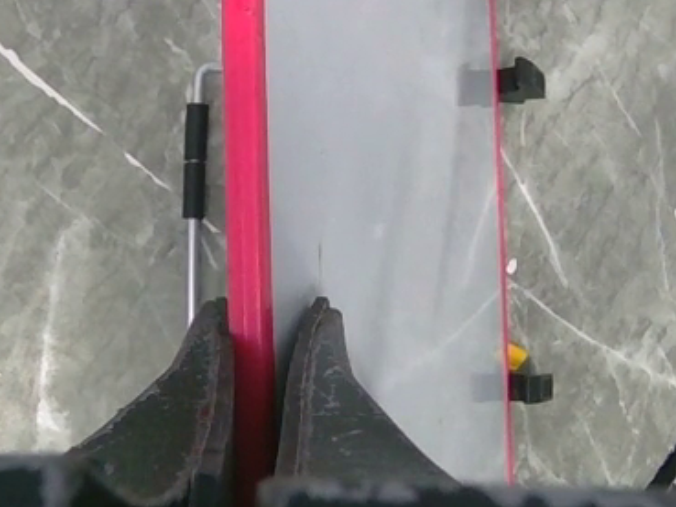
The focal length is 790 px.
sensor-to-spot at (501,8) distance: 41.5 cm
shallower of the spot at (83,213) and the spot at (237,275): the spot at (237,275)
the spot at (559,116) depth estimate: 42.1 cm
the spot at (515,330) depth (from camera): 40.9 cm
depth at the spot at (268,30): 13.0 cm
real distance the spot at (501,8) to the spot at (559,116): 6.5 cm
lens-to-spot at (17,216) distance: 34.6 cm
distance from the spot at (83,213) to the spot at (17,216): 2.8 cm
